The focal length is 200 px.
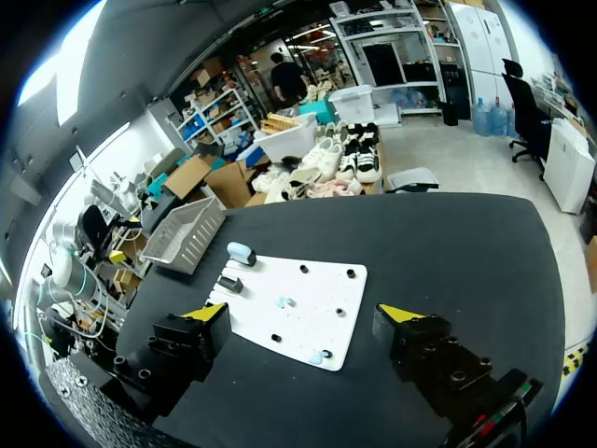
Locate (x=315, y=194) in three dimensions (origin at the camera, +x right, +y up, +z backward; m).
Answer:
(0.051, 0.155, -0.755)

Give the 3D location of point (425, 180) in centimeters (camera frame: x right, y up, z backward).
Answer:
(97.7, 42.7, -130.2)

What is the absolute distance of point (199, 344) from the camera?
0.062m

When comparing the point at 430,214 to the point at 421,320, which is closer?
the point at 421,320

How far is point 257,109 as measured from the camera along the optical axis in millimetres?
2982

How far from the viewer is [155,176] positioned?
8.615 ft

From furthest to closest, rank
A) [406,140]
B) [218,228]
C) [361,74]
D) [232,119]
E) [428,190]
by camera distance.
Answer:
[232,119]
[361,74]
[406,140]
[428,190]
[218,228]

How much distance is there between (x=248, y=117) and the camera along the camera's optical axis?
3.064 m

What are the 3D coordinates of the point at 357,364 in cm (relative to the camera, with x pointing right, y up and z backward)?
(6.9, -16.4, -20.2)

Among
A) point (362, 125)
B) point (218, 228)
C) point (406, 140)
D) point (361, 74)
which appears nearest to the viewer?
point (218, 228)

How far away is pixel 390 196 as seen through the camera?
14.48 inches

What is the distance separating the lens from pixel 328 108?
4.035 ft

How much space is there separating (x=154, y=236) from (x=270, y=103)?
3.539m

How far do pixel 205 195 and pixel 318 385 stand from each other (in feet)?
5.373

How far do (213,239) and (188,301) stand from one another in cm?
20.3

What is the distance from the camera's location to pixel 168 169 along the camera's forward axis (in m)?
2.805

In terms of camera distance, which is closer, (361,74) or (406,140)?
(406,140)

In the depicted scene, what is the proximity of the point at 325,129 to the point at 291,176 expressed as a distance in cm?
55.5

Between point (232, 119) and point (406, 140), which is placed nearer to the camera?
point (406, 140)

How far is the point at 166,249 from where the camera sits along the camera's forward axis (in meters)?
0.660

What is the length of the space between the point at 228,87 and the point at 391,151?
2.903 m

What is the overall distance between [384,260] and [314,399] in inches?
8.96

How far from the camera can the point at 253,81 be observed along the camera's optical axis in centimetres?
266.5
